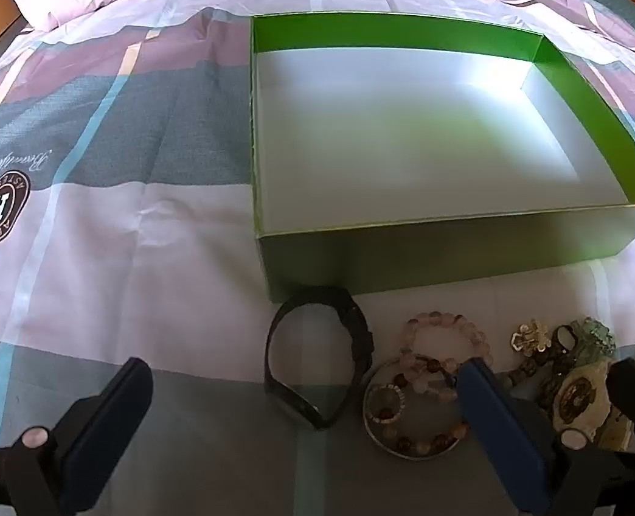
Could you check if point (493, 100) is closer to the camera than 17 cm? no
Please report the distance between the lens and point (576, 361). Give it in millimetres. Point (576, 361) sits about 191 mm away.
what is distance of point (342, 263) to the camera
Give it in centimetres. About 16.8 cm.
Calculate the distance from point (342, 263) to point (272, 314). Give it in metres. Around 0.059 m, point to point.
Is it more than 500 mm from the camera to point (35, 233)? no
